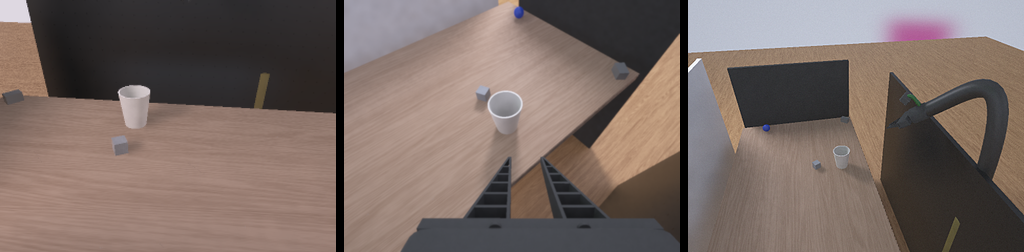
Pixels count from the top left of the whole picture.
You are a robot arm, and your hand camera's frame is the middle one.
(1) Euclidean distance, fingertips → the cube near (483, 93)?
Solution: 40.5 cm
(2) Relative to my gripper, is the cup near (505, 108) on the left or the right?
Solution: Left
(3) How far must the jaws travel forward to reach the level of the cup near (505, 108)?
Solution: 34.2 cm
